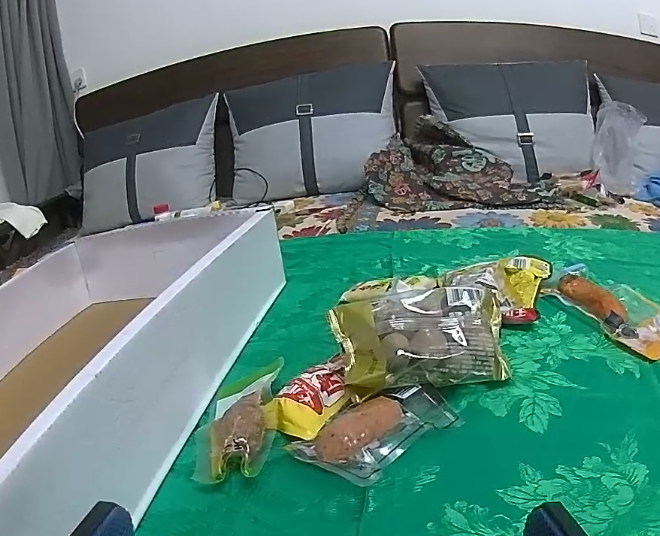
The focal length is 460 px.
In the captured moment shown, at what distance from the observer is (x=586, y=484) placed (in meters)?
0.224

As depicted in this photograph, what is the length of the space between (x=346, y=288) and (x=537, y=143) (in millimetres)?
1095

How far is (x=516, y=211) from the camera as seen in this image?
3.527 ft

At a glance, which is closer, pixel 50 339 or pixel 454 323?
pixel 454 323

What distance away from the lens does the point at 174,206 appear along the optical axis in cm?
150.9

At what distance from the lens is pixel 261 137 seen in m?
1.471

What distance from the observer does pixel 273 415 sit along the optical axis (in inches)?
12.14

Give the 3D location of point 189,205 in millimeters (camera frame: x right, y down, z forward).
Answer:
(-469, -224, 1514)

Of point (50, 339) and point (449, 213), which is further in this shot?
point (449, 213)

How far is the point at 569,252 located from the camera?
0.589 m

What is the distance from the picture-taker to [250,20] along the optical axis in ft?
5.175

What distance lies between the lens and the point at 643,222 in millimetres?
963

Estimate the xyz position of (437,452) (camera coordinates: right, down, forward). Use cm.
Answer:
(7.0, 11.5, 27.2)

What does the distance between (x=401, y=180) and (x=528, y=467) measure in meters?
1.132

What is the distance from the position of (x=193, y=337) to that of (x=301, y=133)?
1.184 meters

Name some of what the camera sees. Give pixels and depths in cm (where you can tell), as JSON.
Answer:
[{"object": "patterned cloth", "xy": [433, 175]}, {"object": "red-and-yellow packet", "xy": [315, 399], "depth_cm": 31.9}, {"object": "small green-edged packet", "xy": [237, 430], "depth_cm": 28.6}, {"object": "orange packet", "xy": [616, 310], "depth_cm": 39.5}, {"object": "long white box", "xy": [140, 373], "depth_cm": 27.0}, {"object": "clear sausage packet", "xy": [364, 430]}]

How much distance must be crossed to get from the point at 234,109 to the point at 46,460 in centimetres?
152.3

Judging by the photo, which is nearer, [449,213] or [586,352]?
[586,352]
